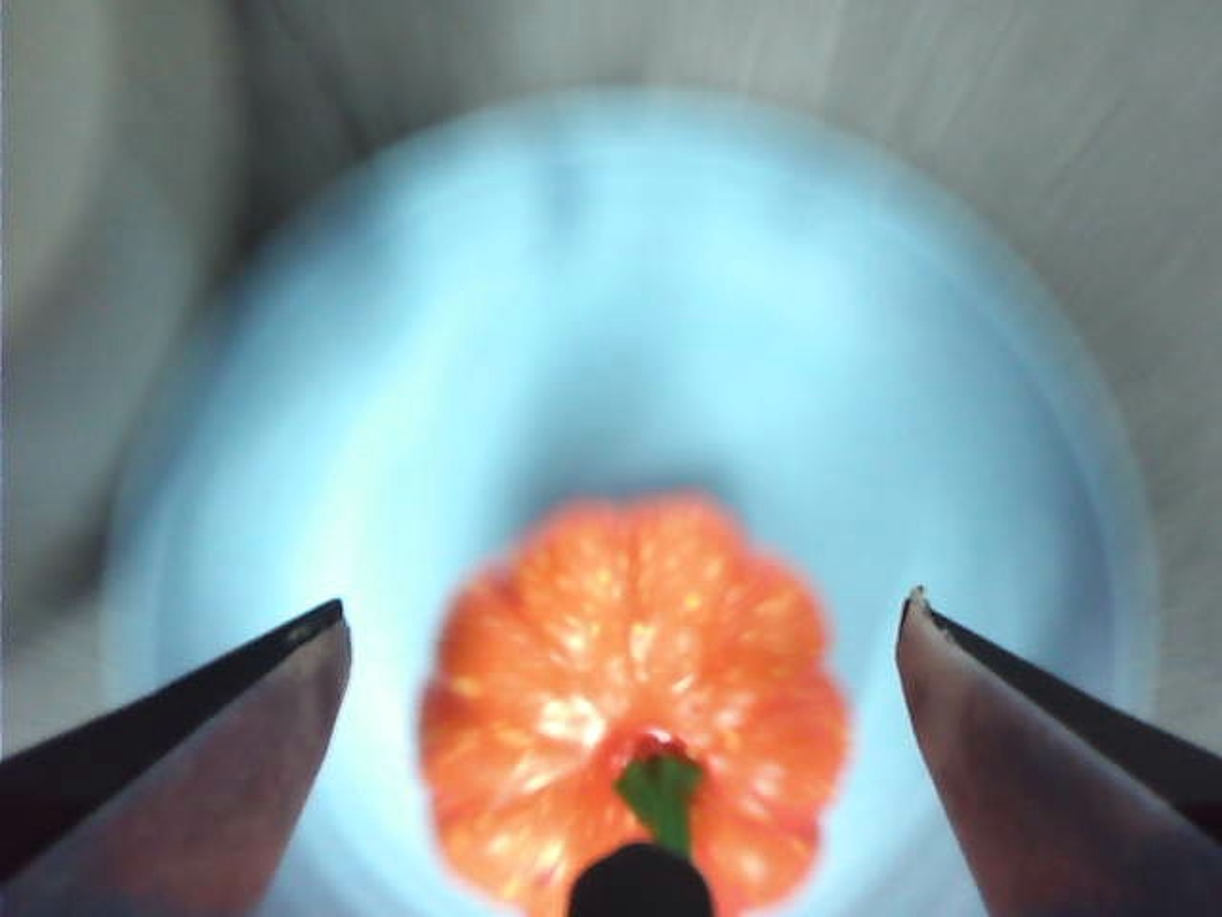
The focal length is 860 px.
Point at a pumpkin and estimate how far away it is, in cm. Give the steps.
Location: (640, 717)
Endpoints: (422, 705), (846, 705)
Size in the image = 846 − 422 = 424 px
Actual size ≈ 7.0 cm
Depth = focal length × actual size / size in the image = 860 × 7.0 / 424 = 14.2 cm
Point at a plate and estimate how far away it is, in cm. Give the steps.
Location: (631, 325)
Endpoints: (121, 503), (1144, 503)
Size in the image = 1144 − 121 = 1023 px
Actual size ≈ 22.4 cm
Depth = focal length × actual size / size in the image = 860 × 22.4 / 1023 = 18.8 cm
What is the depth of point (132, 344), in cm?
14.7
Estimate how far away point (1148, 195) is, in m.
0.204
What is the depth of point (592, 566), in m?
0.139
